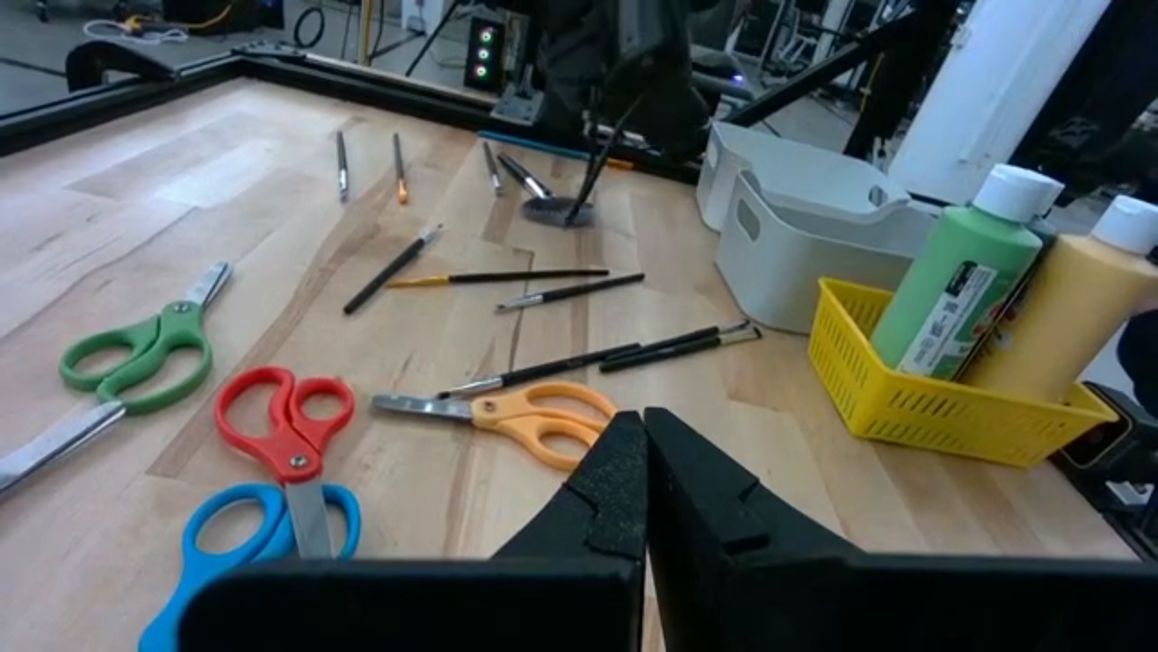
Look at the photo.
Q: Camera's view: is leftward or rightward the way to push the scissors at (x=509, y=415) so it ends up touching the green bottle at (x=979, y=254)?
A: rightward
Q: If a wiper moved leftward across the whole photo, which would it pass later, the scissors or the green bottle at (x=979, y=254)?
A: the scissors
Q: Calling sorted(objects, key=lambda o: o.y) on pixel coordinates with y pointing down, which is last, the yellow bottle at (x=1095, y=278) or the scissors?
A: the scissors
